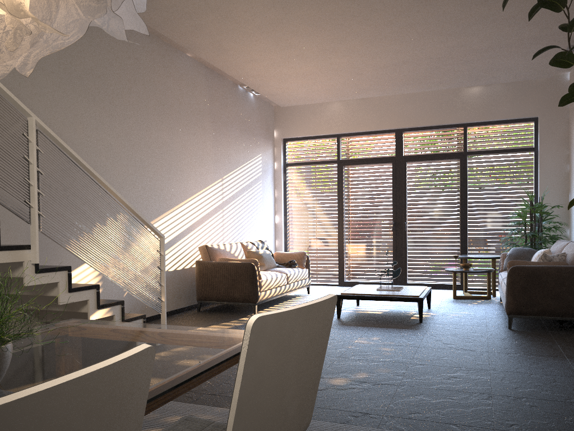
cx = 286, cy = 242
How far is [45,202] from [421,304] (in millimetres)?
4097

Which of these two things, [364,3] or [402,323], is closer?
[364,3]

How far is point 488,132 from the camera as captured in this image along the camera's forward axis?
8587 mm

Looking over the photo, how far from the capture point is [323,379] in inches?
144

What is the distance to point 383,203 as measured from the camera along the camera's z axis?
9.27 metres

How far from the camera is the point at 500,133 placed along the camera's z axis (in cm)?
852

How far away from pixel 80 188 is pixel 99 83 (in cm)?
204

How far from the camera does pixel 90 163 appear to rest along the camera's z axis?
517 centimetres

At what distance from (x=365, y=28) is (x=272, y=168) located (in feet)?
14.0

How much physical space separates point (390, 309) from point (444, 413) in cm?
383

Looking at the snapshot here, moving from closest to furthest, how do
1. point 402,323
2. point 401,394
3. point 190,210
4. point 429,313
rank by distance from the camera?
point 401,394 < point 402,323 < point 429,313 < point 190,210

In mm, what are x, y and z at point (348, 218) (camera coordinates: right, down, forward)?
(1188, -475, 9516)

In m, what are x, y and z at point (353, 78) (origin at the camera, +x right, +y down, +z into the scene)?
(1.03, -2.54, 7.68)

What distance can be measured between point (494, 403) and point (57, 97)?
456cm

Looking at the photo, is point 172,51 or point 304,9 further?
point 172,51

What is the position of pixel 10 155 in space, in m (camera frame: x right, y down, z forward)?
(-1.79, -0.56, 3.21)

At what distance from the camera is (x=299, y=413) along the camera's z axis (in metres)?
1.36

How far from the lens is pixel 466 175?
8.67m

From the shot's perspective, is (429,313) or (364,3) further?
(429,313)

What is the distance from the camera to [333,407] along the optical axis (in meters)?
3.07

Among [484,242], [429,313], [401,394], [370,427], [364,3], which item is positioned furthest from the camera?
[484,242]

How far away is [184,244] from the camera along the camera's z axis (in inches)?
268

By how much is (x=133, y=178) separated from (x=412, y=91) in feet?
16.6
